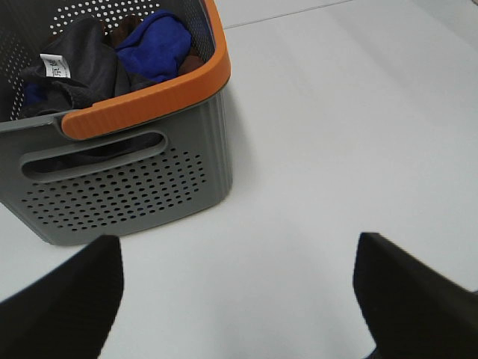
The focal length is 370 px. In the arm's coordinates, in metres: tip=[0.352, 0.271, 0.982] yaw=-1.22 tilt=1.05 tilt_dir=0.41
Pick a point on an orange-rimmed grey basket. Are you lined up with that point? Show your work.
Orange-rimmed grey basket: pixel (149, 105)
Spot straight below the gripper: below the image
Gap right in the image ≈ -0.073 m
Gap up in the image ≈ 0.163 m
Image right, in the arm's axes = (cos(yaw), sin(yaw)) = (cos(-1.22), sin(-1.22)) = (0.344, -0.939)
Image up, in the arm's axes = (-sin(yaw), cos(yaw)) = (0.939, 0.344)
Move = gap right * image right + gap up * image up = -0.073 * (0.344, -0.939) + 0.163 * (0.939, 0.344) = (0.128, 0.125) m
Target = tip + move = (0.352, 0.271) + (0.128, 0.125) = (0.480, 0.396) m
Distance to move = sqrt(0.128^2 + 0.125^2) = 0.179 m
Lined up (within 0.02 m)? 0.179 >= 0.02, so no
